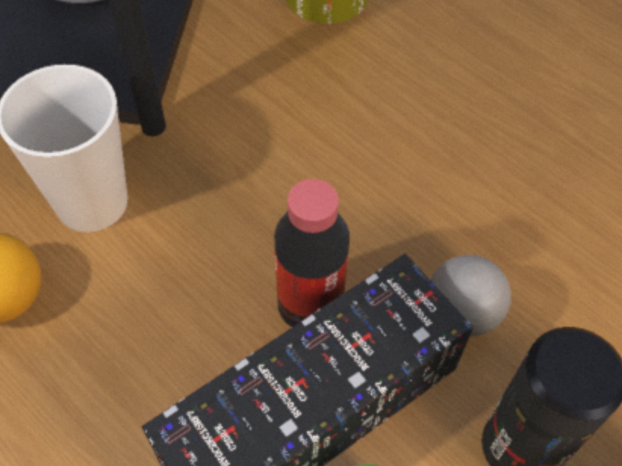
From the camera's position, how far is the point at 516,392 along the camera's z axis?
461 millimetres

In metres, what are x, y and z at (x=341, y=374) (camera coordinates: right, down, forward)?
(0.018, 0.086, 0.502)

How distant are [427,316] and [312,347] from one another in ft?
0.248

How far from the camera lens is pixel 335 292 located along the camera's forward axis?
1.817ft

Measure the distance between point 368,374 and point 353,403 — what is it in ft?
0.068

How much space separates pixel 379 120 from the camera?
2.288ft

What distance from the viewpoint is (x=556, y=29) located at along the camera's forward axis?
0.755m

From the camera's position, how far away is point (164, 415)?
0.487 m

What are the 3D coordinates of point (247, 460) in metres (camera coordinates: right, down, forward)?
(-0.036, 0.131, 0.474)

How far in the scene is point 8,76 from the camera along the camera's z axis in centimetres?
69.8

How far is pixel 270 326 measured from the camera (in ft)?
1.955

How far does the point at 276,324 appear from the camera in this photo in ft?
1.957
